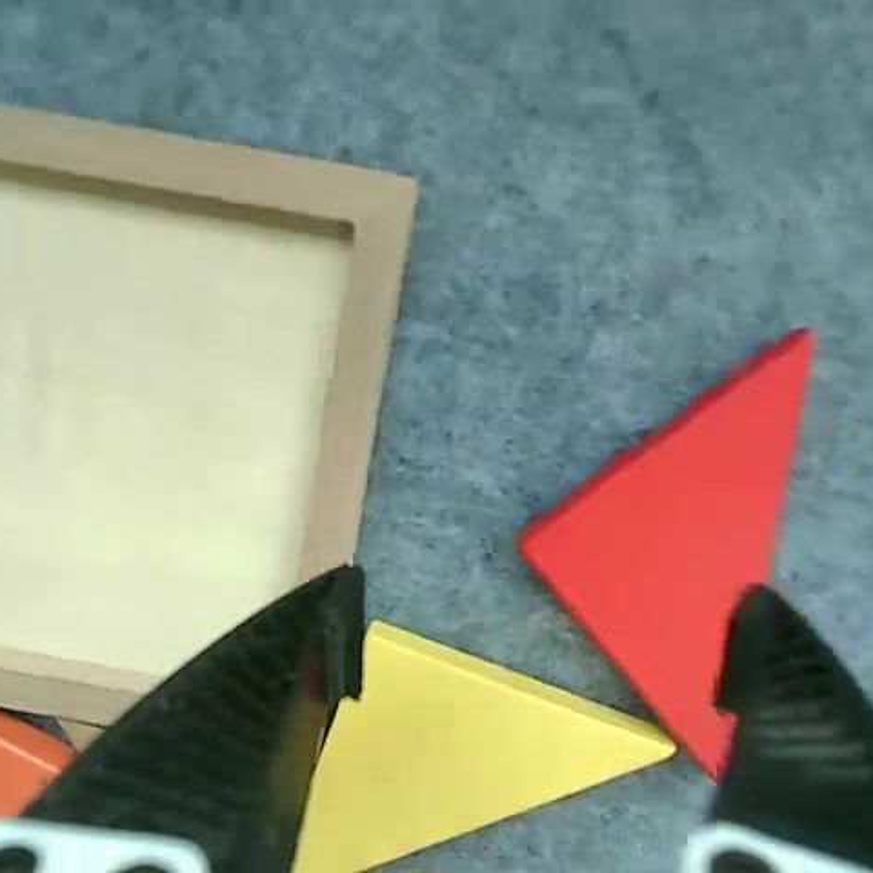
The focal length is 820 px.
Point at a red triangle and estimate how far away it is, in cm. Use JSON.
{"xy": [688, 528], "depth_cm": 16.1}
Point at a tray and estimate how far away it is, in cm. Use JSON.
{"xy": [370, 364], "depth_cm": 15.7}
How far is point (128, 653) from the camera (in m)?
0.179
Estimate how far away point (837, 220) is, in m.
0.156
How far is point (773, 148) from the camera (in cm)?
15.4
